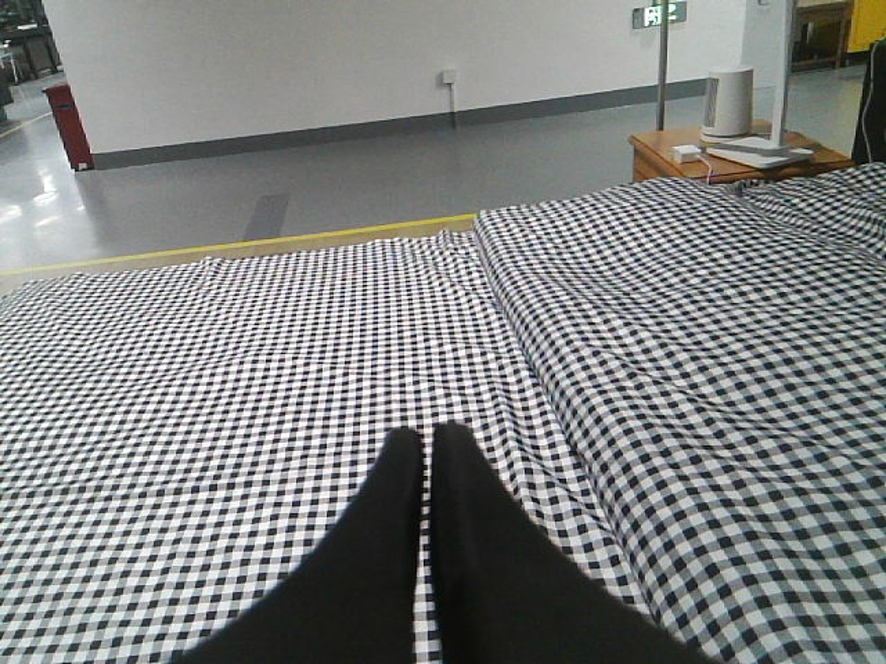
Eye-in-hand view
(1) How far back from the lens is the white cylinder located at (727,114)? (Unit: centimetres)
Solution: about 185.5 cm
